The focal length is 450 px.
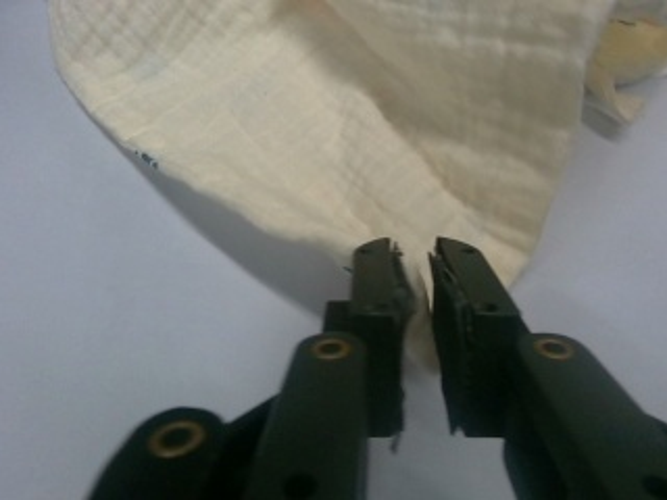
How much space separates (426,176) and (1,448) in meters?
0.152

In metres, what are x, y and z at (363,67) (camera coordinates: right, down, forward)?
(0.012, -0.071, 0.176)

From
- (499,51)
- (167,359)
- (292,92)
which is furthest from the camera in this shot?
(292,92)

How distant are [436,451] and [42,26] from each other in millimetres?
252

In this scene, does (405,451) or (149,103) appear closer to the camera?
(405,451)

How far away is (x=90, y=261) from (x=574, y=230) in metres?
0.166

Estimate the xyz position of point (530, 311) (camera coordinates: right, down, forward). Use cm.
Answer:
(6.2, 1.9, 13.7)

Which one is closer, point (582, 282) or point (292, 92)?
point (582, 282)

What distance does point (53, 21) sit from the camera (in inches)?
8.38

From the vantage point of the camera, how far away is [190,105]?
7.37 inches

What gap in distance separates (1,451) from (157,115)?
0.124m

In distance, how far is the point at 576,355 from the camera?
6.5cm

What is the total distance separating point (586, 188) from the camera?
0.153 m

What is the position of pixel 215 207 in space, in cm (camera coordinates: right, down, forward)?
(-4.2, -1.5, 16.8)

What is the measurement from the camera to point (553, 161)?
12.4 centimetres

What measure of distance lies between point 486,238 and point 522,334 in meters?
0.066

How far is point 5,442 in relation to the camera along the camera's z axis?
13.9 centimetres

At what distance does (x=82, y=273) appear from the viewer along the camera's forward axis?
0.162m

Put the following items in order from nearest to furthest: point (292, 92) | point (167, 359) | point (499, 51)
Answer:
point (499, 51) → point (167, 359) → point (292, 92)

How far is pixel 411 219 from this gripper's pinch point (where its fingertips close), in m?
0.035

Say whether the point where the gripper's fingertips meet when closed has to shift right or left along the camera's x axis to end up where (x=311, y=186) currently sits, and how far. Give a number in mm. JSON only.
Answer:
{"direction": "left", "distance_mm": 26}

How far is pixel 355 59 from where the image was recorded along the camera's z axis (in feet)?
0.589

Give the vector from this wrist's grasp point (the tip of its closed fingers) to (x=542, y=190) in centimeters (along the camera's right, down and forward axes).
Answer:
(4.2, -2.4, 1.5)

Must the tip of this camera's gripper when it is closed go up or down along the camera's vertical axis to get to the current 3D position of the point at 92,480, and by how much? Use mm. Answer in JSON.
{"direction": "down", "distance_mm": 57}

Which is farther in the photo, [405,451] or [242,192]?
[242,192]

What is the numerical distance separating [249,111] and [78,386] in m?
0.112

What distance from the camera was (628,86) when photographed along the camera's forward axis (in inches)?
6.74
